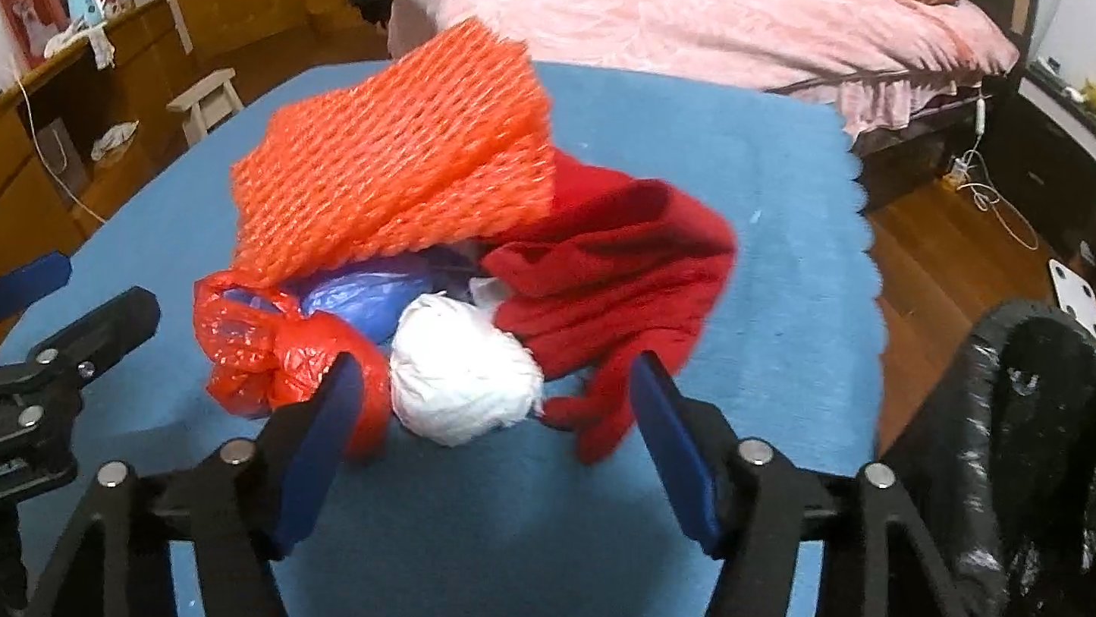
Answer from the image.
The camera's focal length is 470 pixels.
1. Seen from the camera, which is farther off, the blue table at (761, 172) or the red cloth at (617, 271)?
The blue table.
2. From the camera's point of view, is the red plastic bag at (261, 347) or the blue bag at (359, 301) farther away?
The blue bag.
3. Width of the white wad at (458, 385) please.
4.8 centimeters.
